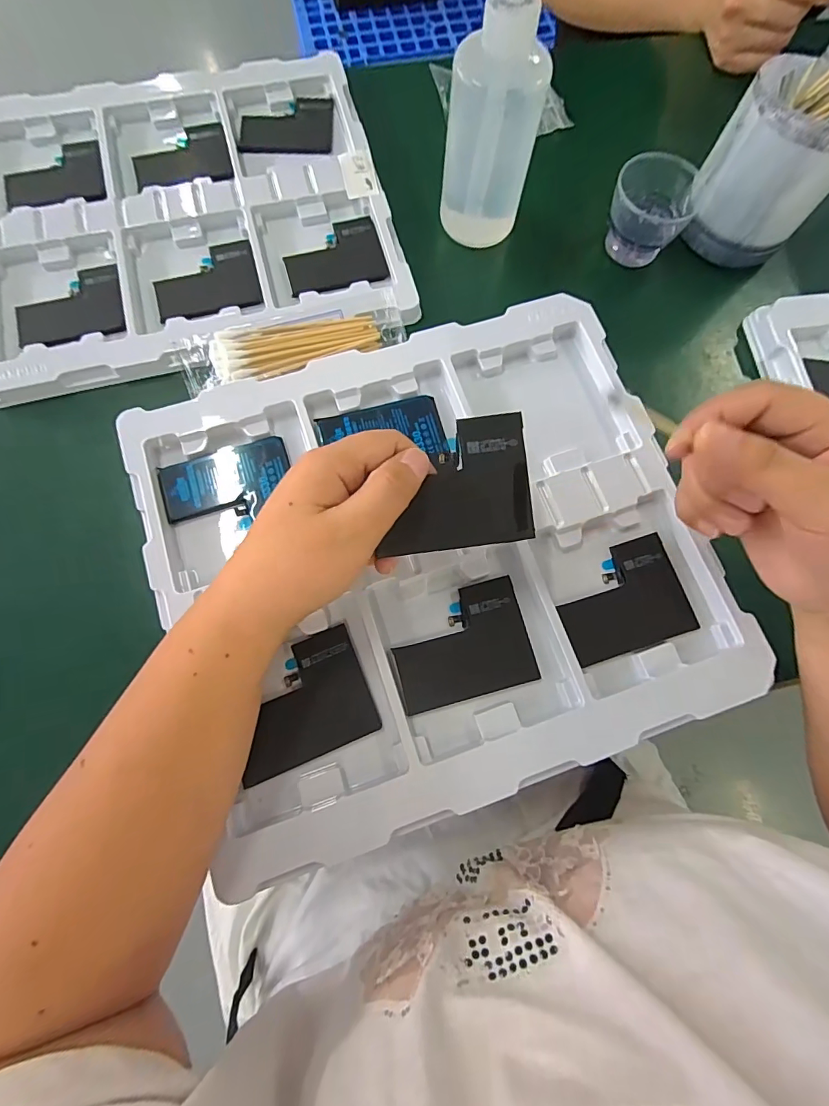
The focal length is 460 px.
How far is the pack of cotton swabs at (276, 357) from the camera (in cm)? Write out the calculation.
Edge pixels: (181, 369), (400, 317)
Physical size ≈ 16.2 cm
Size in the image = √((400 − 181)² + (369 − 317)²) = 225 px
Distance from the camera = focal length × physical size / size in the image = 460 × 16.2 / 225 = 33.1 cm
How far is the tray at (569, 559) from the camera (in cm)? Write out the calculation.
Edge pixels: (214, 867), (774, 654)
Physical size ≈ 36.5 cm
Size in the image = √((774 − 214)² + (867 − 654)²) = 599 px
Distance from the camera = focal length × physical size / size in the image = 460 × 36.5 / 599 = 28.0 cm
